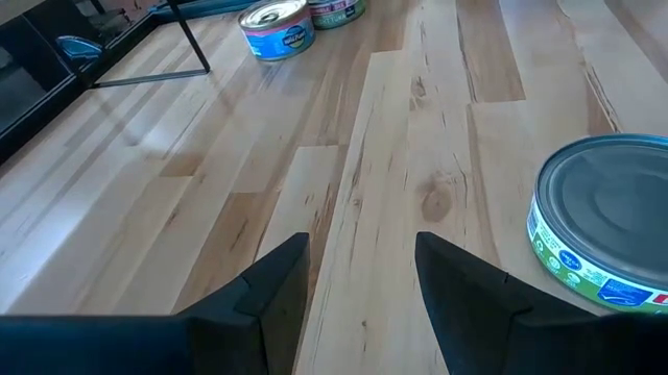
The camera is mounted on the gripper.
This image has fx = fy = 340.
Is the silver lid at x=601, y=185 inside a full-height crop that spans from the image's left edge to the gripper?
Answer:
no
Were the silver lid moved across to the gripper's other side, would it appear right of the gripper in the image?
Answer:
no
